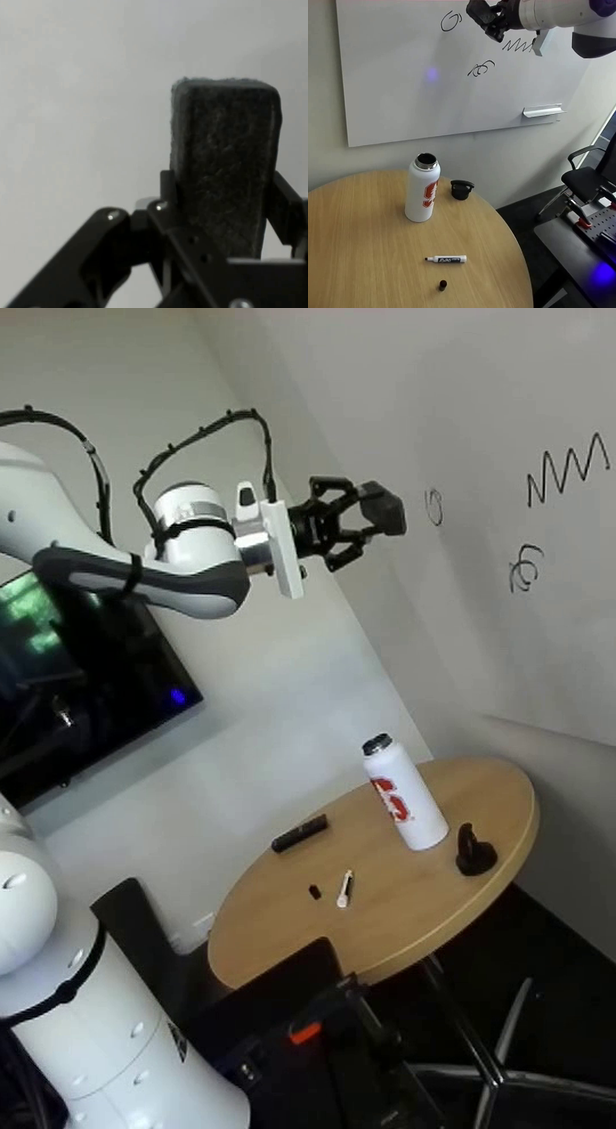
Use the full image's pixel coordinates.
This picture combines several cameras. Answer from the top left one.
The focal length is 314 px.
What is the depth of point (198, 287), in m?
0.077
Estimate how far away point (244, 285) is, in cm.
7.6
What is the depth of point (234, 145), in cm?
15.0
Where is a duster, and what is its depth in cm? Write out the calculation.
Pixel: (226, 128)
Opposite edges: (170, 166), (274, 169)
Span in pixels = √((274 - 170)² + (169 - 166)²) = 104 px
True span ≈ 5.2 cm
Distance from the camera = focal length × true span / span in pixels = 314 × 5.2 / 104 = 15.7 cm
